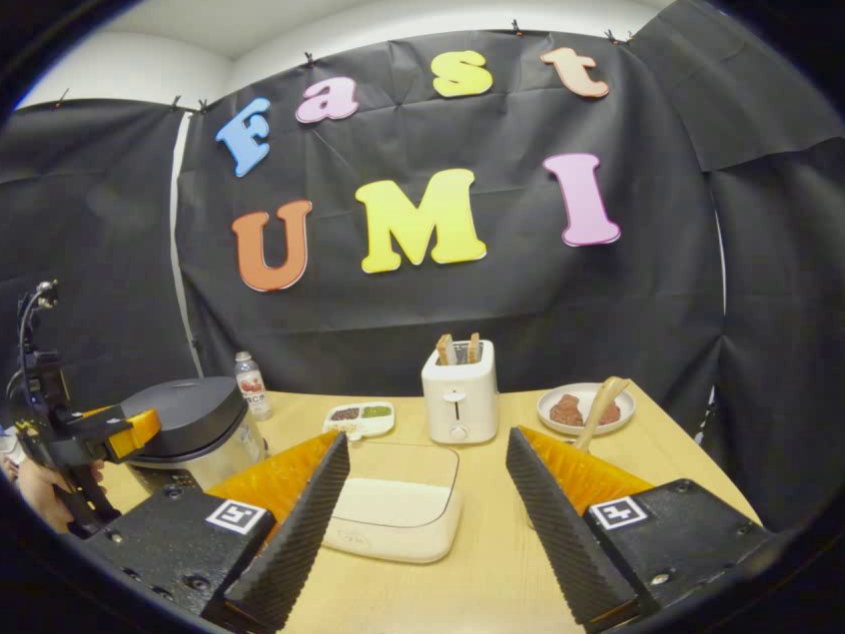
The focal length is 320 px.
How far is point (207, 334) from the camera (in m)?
0.98
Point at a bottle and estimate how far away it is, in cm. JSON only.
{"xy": [245, 366], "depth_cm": 69.1}
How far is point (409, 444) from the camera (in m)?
0.56
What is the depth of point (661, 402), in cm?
75.0
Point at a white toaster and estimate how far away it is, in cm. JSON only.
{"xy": [458, 384], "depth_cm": 52.8}
